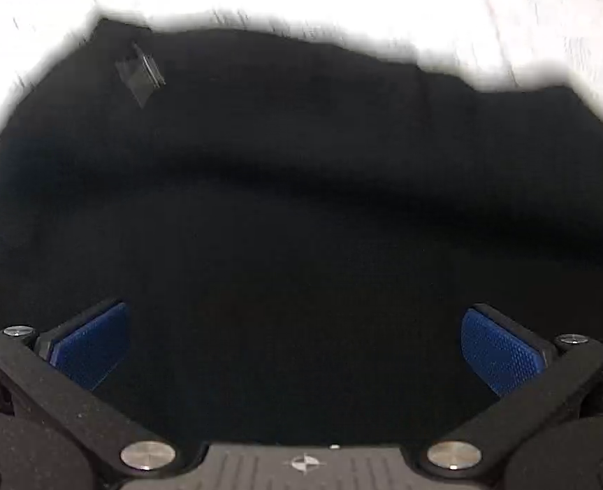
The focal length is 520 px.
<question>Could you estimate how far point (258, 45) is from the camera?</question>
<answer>35.6 cm.</answer>
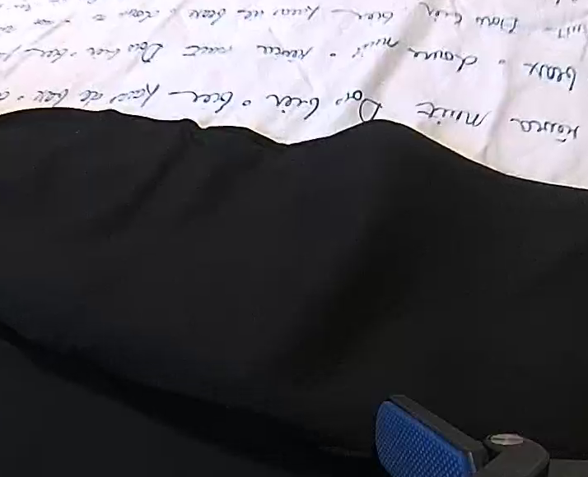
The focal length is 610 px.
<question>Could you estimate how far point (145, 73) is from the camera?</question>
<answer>43.6 cm.</answer>
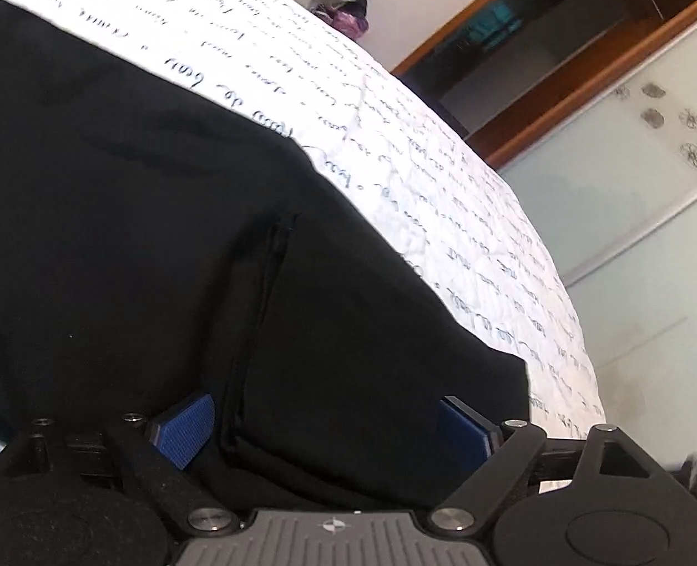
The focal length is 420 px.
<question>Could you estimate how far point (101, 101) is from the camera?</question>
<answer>17.4 cm.</answer>
